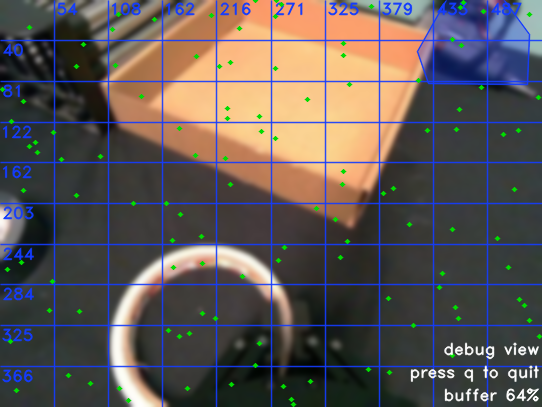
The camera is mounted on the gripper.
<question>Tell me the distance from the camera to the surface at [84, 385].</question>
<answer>The depth is 16.1 centimeters.</answer>
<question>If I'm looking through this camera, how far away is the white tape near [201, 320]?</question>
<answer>Looks like 18.0 centimeters.</answer>
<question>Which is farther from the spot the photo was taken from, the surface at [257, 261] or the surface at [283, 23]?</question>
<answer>The surface at [283, 23] sits farther back.</answer>
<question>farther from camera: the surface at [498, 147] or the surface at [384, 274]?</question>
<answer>the surface at [498, 147]</answer>
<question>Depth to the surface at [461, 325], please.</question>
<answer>Around 18.3 centimeters.</answer>
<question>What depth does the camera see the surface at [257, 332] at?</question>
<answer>Depth: 17.8 centimeters.</answer>
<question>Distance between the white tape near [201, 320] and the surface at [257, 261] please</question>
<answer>4.4 centimeters or so.</answer>
